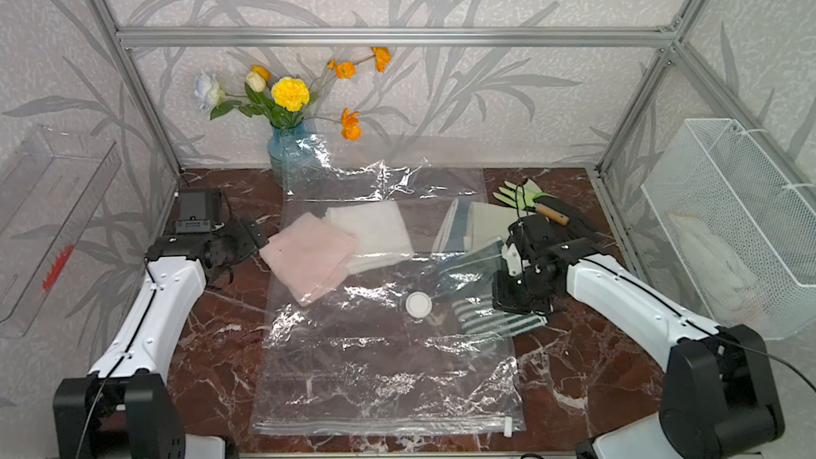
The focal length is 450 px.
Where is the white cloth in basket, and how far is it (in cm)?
(732, 290), 75.1 cm
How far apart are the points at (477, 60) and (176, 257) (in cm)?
78.5
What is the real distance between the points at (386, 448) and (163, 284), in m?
0.503
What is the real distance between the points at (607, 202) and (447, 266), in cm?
53.7
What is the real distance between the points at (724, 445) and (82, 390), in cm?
61.5
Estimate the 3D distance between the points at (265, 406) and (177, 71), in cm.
76.0
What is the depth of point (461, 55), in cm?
102.9
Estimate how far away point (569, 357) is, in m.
0.900
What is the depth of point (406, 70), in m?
1.053
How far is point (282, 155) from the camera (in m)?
1.094
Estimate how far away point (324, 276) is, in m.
0.987
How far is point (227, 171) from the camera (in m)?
1.243
